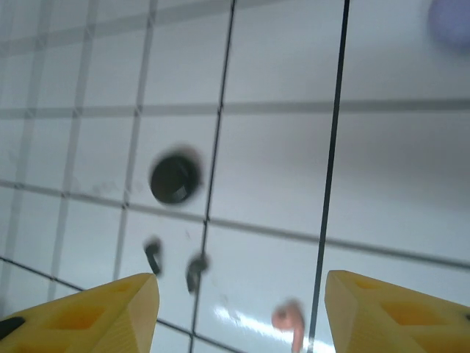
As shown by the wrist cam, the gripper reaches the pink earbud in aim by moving down.
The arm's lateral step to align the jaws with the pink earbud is 3.8 centimeters to the right.
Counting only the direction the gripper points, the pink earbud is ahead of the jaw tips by 7.9 centimeters.
